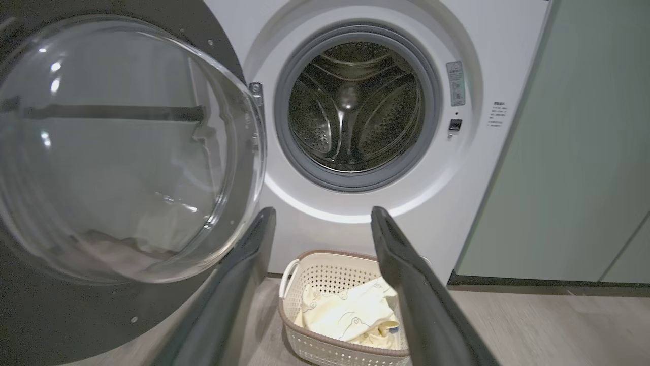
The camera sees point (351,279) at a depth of 63.9 centimeters.
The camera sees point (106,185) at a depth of 24.2 centimeters.
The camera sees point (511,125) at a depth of 45.9 centimeters.
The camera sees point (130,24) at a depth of 23.1 centimeters.
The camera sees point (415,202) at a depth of 55.7 centimeters.
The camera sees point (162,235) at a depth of 30.9 centimeters.
